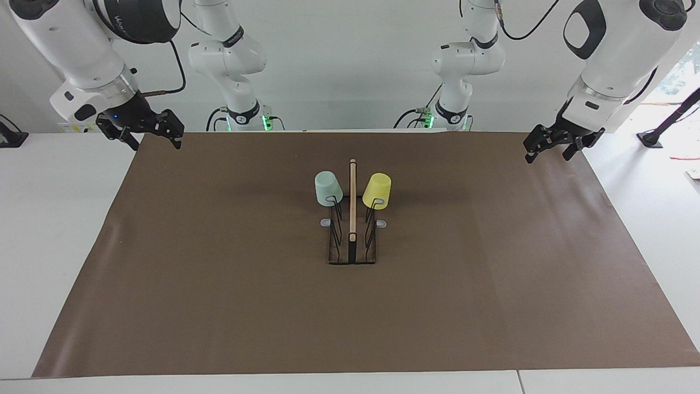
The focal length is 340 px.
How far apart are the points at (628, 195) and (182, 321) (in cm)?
140.4
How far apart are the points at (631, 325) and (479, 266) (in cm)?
39.4
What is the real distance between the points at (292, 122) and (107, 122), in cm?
139.2
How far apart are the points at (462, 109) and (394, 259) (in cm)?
67.8
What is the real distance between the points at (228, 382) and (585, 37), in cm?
99.1
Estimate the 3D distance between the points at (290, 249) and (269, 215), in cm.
13.8
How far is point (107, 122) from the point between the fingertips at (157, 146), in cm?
10.4
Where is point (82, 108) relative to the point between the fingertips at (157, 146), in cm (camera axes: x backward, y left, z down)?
20.2, 0.4, -3.0
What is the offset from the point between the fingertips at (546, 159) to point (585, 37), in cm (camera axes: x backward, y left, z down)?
20.4, 5.4, -18.4
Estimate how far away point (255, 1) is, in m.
1.445
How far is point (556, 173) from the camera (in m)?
1.153
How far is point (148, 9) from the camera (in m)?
0.511
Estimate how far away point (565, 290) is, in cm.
91.1
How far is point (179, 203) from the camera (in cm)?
105.1
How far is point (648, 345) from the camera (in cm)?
83.6
